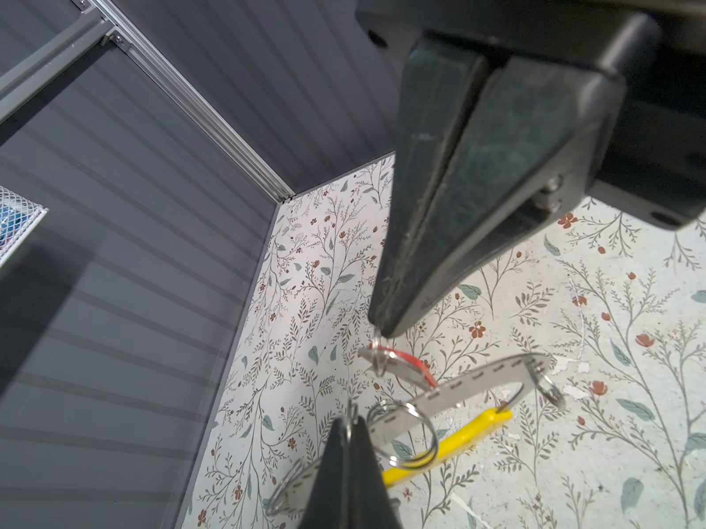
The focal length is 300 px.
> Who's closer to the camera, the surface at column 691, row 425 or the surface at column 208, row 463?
the surface at column 691, row 425
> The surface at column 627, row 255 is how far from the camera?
about 312 mm
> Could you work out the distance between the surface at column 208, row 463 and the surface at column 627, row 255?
about 631 mm
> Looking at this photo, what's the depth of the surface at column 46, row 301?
about 403 mm
